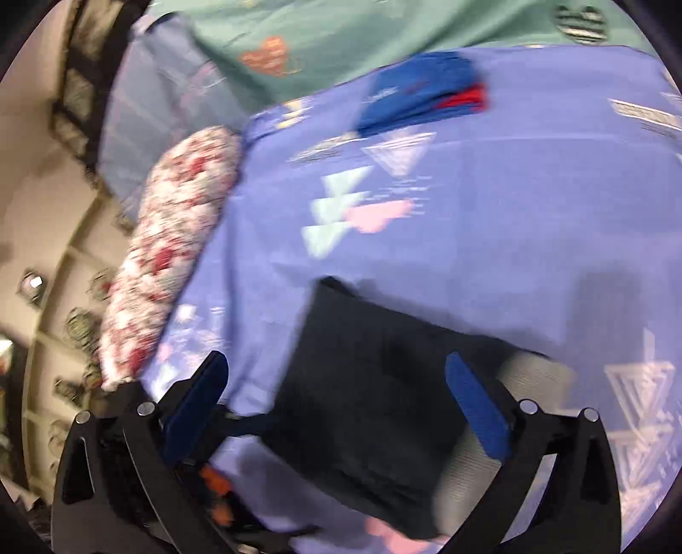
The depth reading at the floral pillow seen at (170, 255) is 56.6 cm.
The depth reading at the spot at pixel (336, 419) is 18.8 cm.
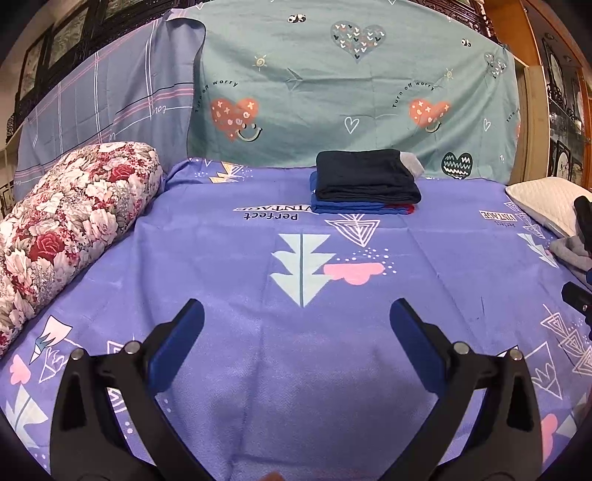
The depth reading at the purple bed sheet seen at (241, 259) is 34.3 cm.
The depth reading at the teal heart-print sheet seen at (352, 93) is 54.1 cm.
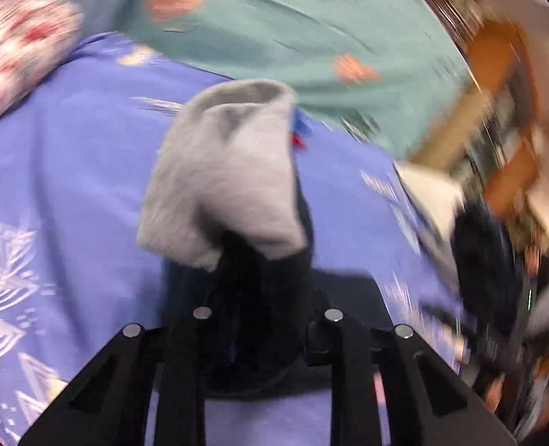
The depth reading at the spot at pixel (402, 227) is 61.4 cm.
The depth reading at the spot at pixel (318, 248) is 35.8 cm.
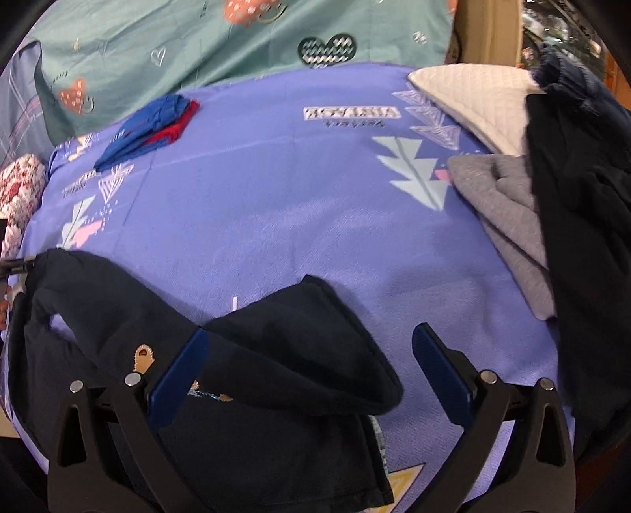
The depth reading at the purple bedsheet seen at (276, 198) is 27.0 cm.
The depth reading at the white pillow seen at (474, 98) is 26.9 cm.
